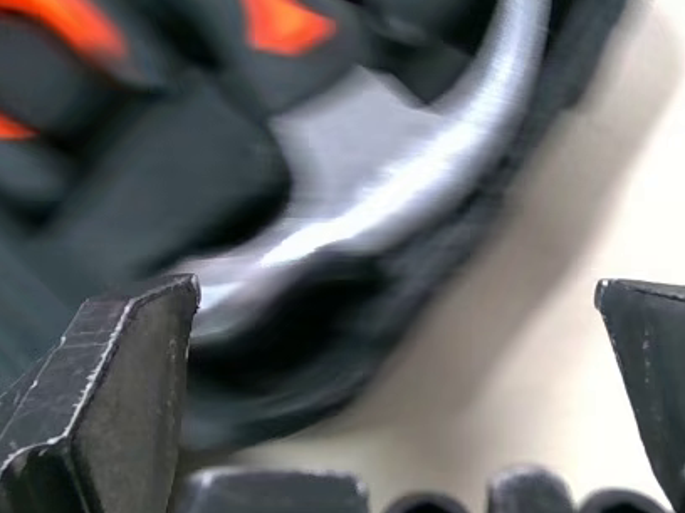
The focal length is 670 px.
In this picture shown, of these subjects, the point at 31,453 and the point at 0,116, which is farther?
the point at 0,116

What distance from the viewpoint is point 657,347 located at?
8.7 cm

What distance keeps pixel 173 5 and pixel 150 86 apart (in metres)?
0.02

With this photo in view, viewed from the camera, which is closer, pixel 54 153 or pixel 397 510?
pixel 397 510

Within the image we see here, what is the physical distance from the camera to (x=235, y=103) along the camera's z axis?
0.16m

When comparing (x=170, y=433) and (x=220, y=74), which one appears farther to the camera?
(x=220, y=74)

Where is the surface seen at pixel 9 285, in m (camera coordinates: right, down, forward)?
(-0.076, 0.007, 0.151)

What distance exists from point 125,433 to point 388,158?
0.10m

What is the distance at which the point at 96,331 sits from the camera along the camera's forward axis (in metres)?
0.07

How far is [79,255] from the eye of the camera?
152 millimetres

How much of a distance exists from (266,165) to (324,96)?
0.071ft

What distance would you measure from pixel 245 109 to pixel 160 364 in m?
0.09

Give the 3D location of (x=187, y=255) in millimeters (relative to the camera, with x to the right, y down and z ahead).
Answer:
(-35, 0, 149)

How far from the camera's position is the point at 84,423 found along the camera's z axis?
0.06m

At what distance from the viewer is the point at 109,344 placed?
7.0 cm

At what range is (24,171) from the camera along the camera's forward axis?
15.8cm

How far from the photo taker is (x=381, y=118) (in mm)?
155
